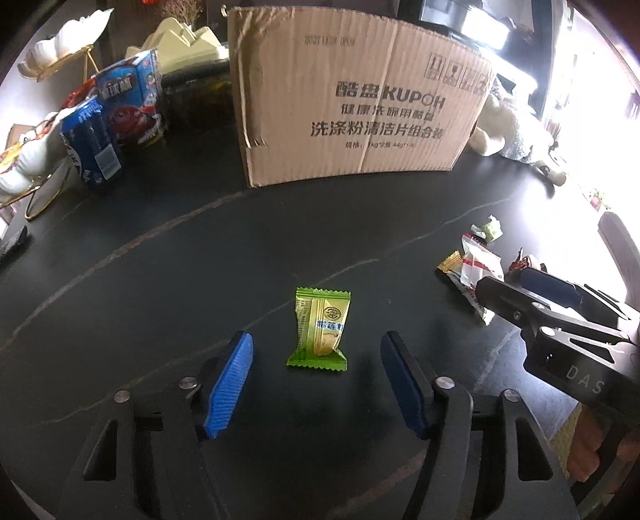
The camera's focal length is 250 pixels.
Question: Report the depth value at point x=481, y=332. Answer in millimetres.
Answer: 144

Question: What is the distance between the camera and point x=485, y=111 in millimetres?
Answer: 285

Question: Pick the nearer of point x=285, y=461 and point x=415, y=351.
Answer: point x=285, y=461

